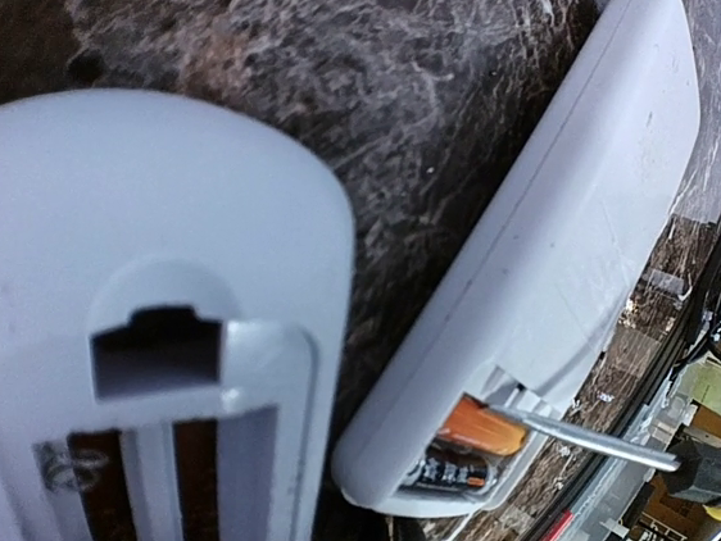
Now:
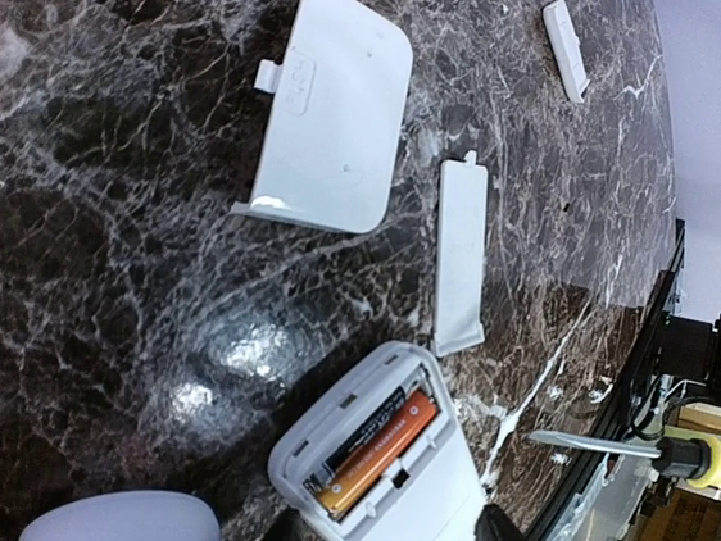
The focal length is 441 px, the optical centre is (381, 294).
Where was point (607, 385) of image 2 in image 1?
[689, 285]
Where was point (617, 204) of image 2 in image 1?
[720, 83]
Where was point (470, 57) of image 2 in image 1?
out of view
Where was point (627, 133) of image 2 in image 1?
out of view
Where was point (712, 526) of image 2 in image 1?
hidden
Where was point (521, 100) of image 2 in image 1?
out of view
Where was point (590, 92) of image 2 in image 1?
out of view
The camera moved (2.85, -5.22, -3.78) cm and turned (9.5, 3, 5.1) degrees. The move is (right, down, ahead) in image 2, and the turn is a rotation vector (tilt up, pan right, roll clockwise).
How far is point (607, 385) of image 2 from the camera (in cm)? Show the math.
Match in image 1: (689, 285)
Lens distortion: too large to triangulate
Depth ≈ 31.0 cm
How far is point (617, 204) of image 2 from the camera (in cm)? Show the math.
Match in image 1: (720, 83)
Lens distortion: too large to triangulate
Depth ≈ 26.0 cm
